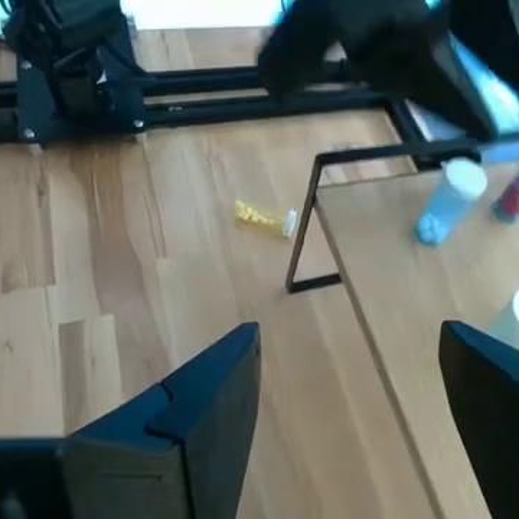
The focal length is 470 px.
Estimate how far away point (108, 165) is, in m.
0.493
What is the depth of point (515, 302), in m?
0.242
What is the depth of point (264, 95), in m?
0.576
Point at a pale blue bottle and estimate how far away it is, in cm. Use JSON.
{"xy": [463, 182], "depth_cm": 27.7}
